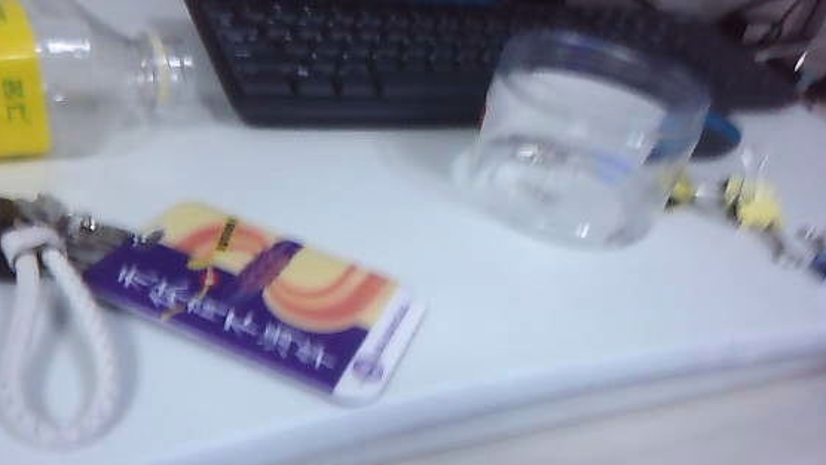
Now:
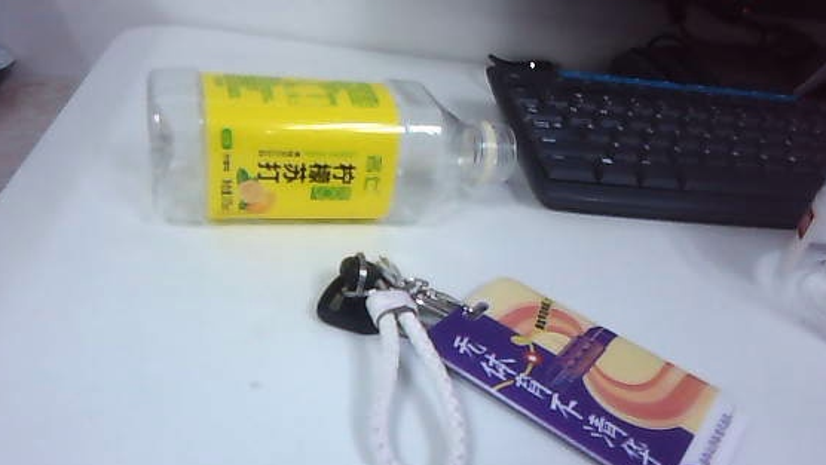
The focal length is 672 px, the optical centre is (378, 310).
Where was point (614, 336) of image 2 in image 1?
[301, 248]
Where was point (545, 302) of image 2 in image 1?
[231, 222]
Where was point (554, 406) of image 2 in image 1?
[228, 327]
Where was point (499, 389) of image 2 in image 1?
[168, 319]
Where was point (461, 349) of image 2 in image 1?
[126, 284]
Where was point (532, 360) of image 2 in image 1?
[208, 283]
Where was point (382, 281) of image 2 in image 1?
[20, 220]
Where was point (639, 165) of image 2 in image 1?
[336, 75]
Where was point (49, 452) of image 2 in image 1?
out of view
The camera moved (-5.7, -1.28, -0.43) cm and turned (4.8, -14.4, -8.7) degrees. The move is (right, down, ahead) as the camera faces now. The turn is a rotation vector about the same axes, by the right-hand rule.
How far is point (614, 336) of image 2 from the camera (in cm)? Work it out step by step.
Match in image 1: (301, 248)
Lens distortion: small
Without the rotation = (301, 248) rotated by (-4.8, 14.4, 8.7) degrees = (476, 306)
Disparity in x = 476 - 614 = -138 px
Pixels from centre = 476 - 378 = 98 px
Depth = (focal length * move right - pixels from centre * move ahead) / disparity = (672 * (-5.7) - 98 * (-0.43)) / (-138) = (-3830.4 - (-42.14)) / (-138) = -3788.26 / (-138) = 27.5 cm
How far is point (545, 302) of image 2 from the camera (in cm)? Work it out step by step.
Match in image 1: (231, 222)
Lens distortion: small
Without the rotation = (231, 222) rotated by (-4.8, 14.4, 8.7) degrees = (412, 272)
Disparity in x = 412 - 545 = -133 px
Pixels from centre = 412 - 378 = 34 px
Depth = (focal length * move right - pixels from centre * move ahead) / disparity = (672 * (-5.7) - 34 * (-0.43)) / (-133) = (-3830.4 - (-14.62)) / (-133) = -3815.78 / (-133) = 28.7 cm
